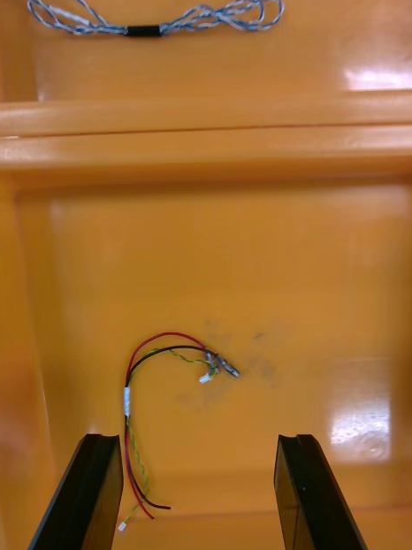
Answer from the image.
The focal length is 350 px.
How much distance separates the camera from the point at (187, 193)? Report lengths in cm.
23.3
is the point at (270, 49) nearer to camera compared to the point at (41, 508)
yes
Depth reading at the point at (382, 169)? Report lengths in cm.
21.4
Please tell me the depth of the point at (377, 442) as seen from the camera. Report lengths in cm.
28.0
